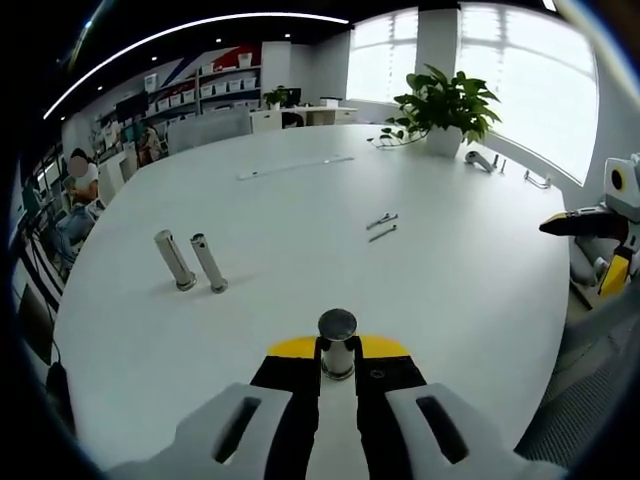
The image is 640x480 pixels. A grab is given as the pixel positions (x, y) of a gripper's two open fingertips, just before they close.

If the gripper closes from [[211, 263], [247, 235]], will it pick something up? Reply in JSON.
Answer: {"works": false, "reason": "finger_hits_object"}

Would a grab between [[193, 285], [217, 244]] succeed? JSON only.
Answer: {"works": true}

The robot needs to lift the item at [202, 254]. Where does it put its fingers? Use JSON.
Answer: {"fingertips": [[193, 262], [225, 265]]}

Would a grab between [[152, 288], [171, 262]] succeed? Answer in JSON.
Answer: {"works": false, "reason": "finger_hits_object"}

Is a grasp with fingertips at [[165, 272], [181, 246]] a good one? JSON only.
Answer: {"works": true}

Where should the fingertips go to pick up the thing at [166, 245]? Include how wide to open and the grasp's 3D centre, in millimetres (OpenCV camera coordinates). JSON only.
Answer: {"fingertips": [[161, 257], [186, 262]], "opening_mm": 40, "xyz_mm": [-160, 16, 167]}

